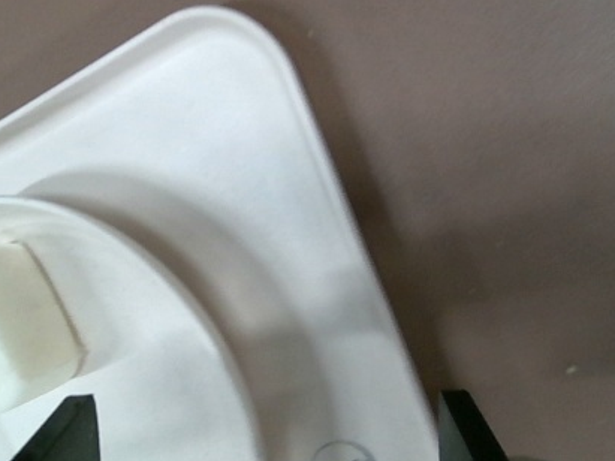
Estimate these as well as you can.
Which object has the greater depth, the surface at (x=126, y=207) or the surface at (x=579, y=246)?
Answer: surface at (x=126, y=207)
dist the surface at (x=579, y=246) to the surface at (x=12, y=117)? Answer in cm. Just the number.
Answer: 21.0
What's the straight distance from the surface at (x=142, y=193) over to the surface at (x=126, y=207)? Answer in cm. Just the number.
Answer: 1.0
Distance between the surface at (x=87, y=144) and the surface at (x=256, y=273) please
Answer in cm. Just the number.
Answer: 8.5
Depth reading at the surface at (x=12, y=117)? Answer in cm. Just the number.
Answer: 22.6
